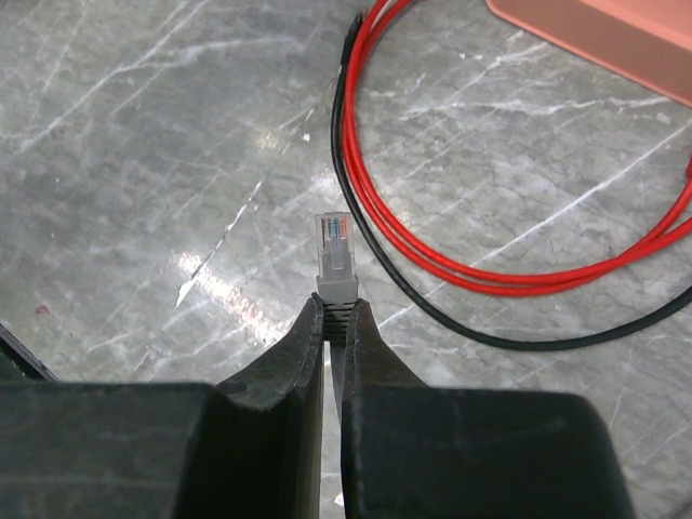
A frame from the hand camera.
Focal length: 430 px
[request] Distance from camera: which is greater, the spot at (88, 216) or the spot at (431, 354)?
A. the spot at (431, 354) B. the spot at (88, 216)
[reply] B. the spot at (88, 216)
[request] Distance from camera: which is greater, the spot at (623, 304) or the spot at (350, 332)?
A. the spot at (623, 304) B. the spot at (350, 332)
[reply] A. the spot at (623, 304)
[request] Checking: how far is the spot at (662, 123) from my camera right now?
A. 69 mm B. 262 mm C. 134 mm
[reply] B. 262 mm
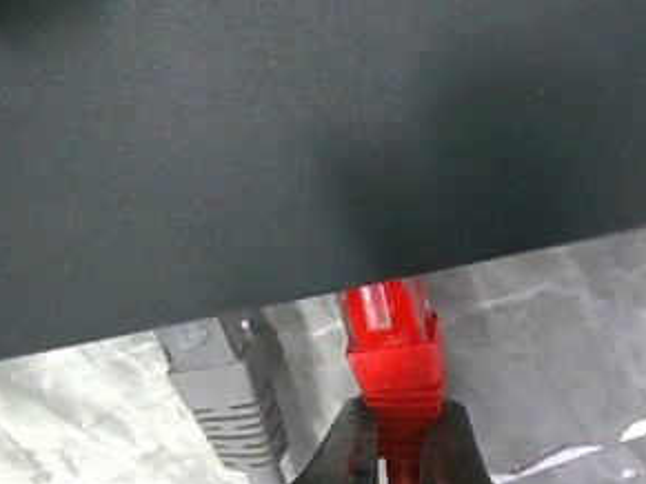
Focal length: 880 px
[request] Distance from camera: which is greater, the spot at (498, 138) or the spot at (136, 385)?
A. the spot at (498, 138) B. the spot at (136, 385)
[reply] B. the spot at (136, 385)
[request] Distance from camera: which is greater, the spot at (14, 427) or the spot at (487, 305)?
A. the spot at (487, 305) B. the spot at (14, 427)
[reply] B. the spot at (14, 427)
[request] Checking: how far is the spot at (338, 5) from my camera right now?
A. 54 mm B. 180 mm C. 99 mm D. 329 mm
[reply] C. 99 mm
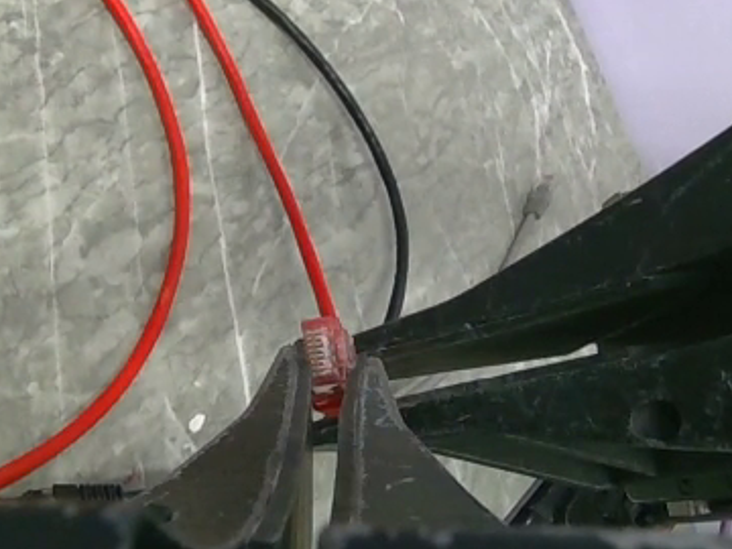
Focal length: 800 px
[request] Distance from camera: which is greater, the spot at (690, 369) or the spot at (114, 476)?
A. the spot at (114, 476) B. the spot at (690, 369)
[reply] A. the spot at (114, 476)
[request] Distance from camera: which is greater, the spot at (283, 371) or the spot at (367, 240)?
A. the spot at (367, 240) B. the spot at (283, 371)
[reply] A. the spot at (367, 240)
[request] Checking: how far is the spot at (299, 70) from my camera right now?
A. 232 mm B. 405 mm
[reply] B. 405 mm
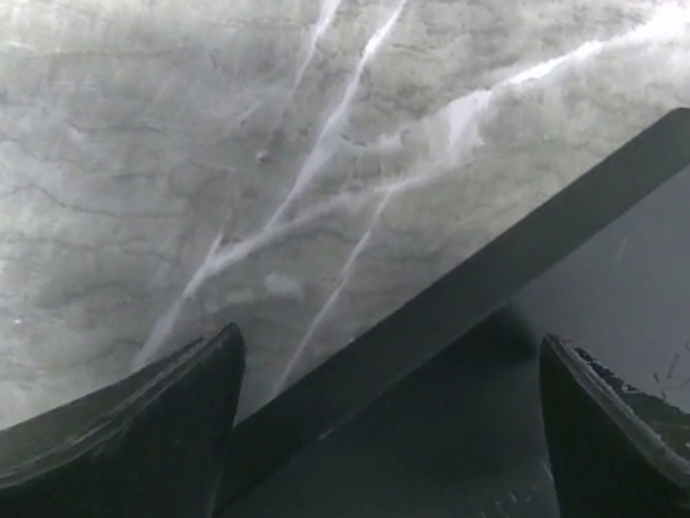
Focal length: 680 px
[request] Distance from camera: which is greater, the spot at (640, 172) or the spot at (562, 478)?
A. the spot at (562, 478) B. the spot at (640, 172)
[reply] B. the spot at (640, 172)
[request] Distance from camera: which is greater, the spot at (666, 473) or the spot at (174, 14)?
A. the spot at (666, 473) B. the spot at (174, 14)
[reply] B. the spot at (174, 14)
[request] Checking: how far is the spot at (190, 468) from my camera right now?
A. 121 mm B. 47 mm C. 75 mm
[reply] A. 121 mm
